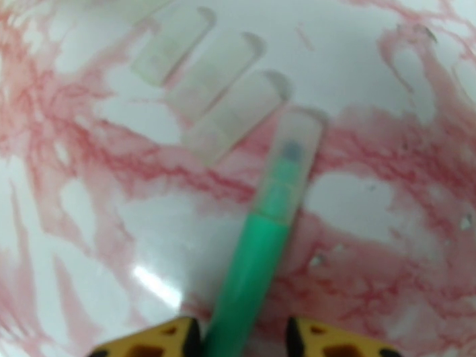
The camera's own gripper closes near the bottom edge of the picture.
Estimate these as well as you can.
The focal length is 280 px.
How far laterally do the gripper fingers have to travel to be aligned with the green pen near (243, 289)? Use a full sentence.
The left/right displacement of the green pen relative to the tool tip is 0.3 cm to the left.
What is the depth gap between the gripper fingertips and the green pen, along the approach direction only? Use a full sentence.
Depth-wise, along the approach, the green pen lies in front of the fingers by 0.5 cm.
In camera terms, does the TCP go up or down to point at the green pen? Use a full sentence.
Per the wrist feed, pointing the jaws at the green pen needs a move up.
